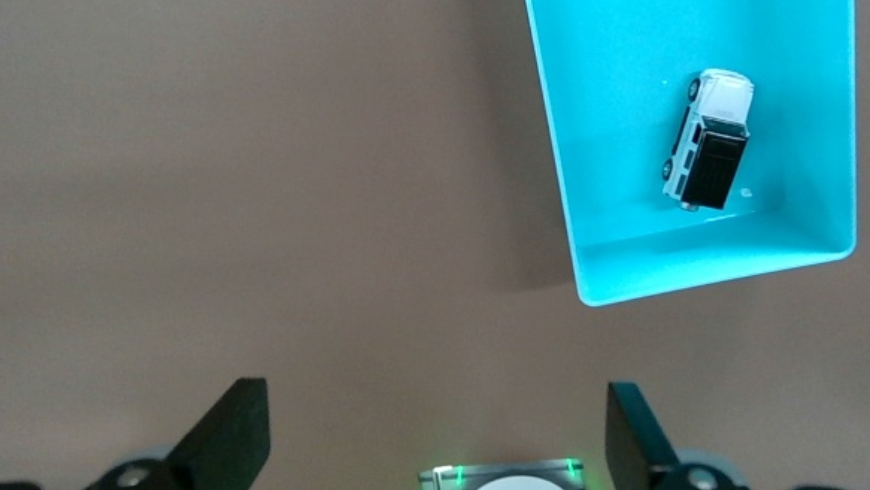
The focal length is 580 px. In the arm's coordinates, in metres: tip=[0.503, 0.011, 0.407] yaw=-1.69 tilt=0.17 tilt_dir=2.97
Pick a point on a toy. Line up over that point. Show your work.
Toy: pixel (702, 166)
Spot straight below the gripper: (468, 126)
Error right in the image ≈ 0.210 m
Error up in the image ≈ -0.030 m
Image right, in the arm's axes = (cos(yaw), sin(yaw)) = (cos(-1.69), sin(-1.69)) = (-0.119, -0.993)
Image up, in the arm's axes = (-sin(yaw), cos(yaw)) = (0.993, -0.119)
Move = error right × image right + error up × image up = 0.210 × (-0.119, -0.993) + (-0.030) × (0.993, -0.119) = (-0.055, -0.205) m
Target = tip + move = (0.503, 0.011) + (-0.055, -0.205) = (0.448, -0.194) m
Length of the move = √((-0.055)² + (-0.205)²) = 0.212 m
Lined up already (within 0.02 m)? 0.212 ≥ 0.02, so no
